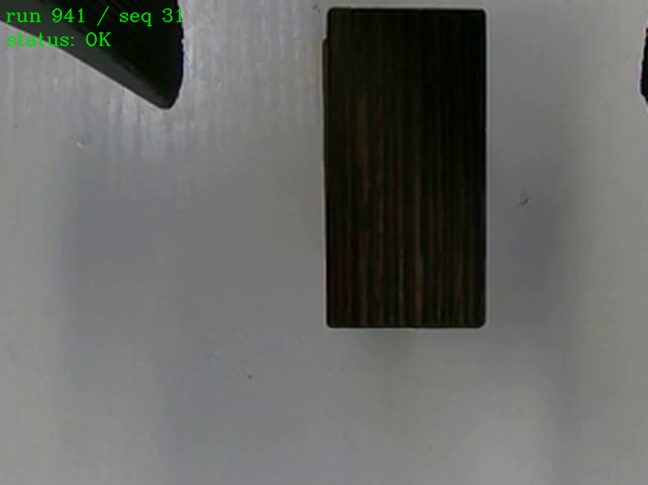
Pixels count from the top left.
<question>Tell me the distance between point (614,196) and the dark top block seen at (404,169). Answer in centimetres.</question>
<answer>I get 11.1 cm.</answer>
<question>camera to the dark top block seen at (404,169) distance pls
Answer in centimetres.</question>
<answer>The dark top block seen at (404,169) sits about 14.6 cm away.</answer>
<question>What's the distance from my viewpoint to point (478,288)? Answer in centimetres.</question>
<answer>About 14.7 cm.</answer>
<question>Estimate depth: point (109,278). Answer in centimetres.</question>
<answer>Somewhere near 24.1 cm.</answer>
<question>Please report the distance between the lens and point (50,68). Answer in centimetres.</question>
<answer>23.9 cm, roughly.</answer>
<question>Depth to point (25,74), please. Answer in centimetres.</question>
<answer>24.0 cm from the camera.</answer>
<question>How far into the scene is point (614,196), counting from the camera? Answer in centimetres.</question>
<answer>Around 23.1 cm.</answer>
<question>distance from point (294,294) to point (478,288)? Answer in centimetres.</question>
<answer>It's about 9.8 cm.</answer>
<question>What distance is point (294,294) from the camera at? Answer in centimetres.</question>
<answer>The camera is 23.8 cm from point (294,294).</answer>
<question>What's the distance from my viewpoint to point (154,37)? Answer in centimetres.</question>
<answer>It's 13.0 cm away.</answer>
